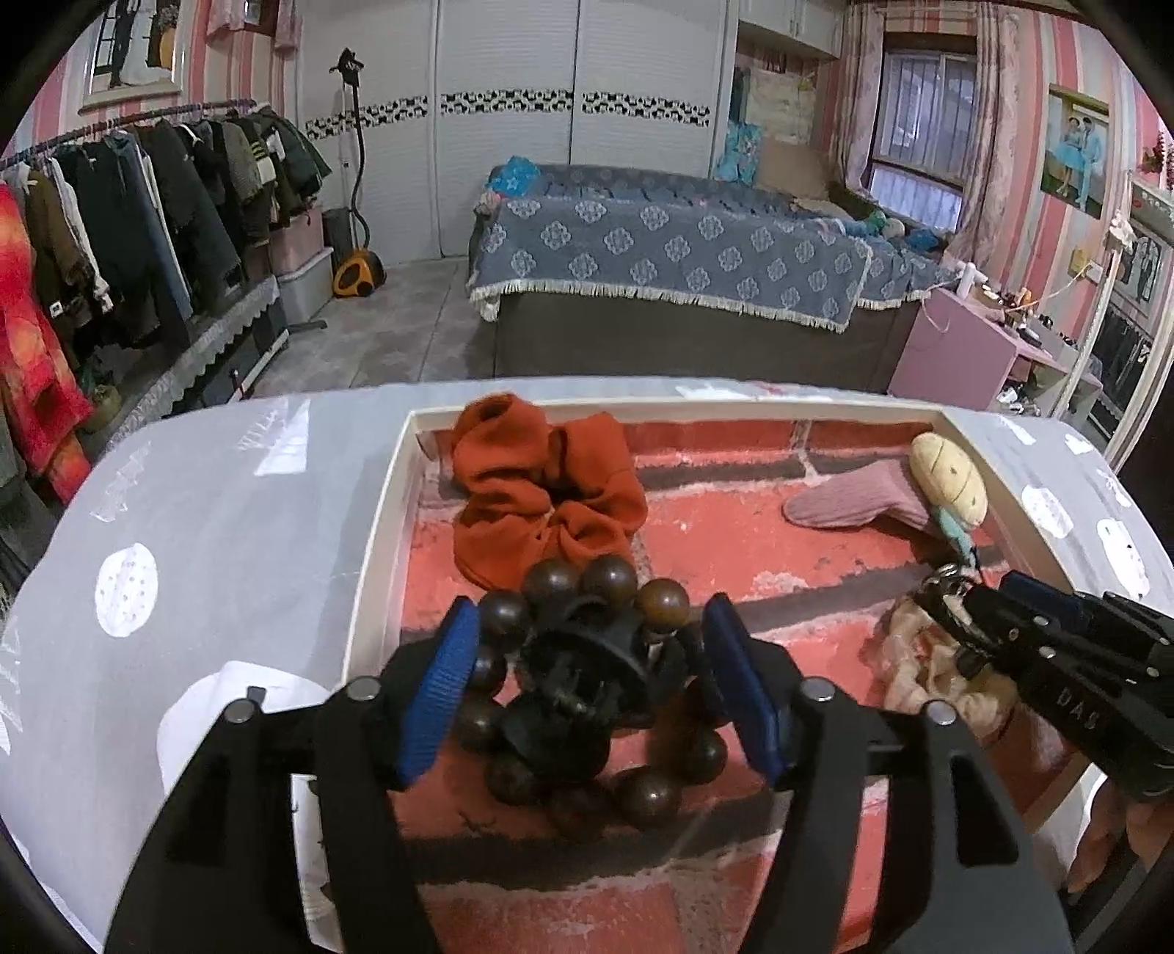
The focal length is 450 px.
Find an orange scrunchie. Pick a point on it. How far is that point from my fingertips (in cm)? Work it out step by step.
Where the fingertips would meet: pixel (587, 599), depth: about 13.1 cm
Orange scrunchie: pixel (519, 468), depth: about 16.5 cm
Ahead = object depth - fingertip depth = 16.5 - 13.1 = 3.4 cm
Right of the fingertips: about -2.5 cm
Down from the fingertips: about -4.0 cm
Distance = sqrt(ahead^2 + right^2 + down^2) = sqrt(3.4^2 + (-2.5)^2 + (-4.0)^2) = 5.8 cm
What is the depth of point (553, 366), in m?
1.45
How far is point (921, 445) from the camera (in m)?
0.20
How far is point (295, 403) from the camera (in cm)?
25.8
